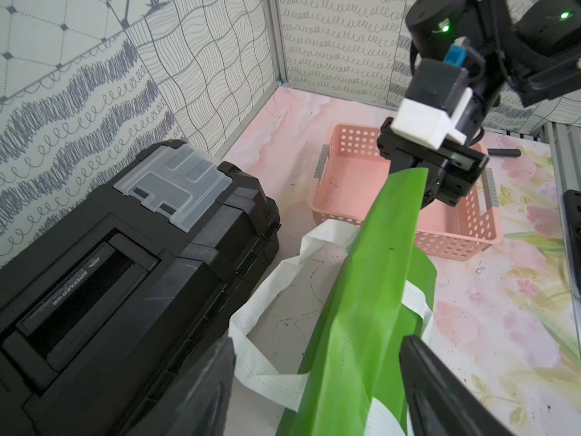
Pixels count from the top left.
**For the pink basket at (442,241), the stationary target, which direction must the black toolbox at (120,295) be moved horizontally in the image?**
Right

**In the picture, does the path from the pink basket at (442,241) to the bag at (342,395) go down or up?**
Down

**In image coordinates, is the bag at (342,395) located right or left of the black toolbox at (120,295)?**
Right

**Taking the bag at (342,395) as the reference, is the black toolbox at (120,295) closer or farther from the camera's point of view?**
Farther

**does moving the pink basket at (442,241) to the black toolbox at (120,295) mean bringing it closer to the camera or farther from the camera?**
Closer

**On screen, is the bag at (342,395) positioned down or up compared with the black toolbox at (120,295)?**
Down

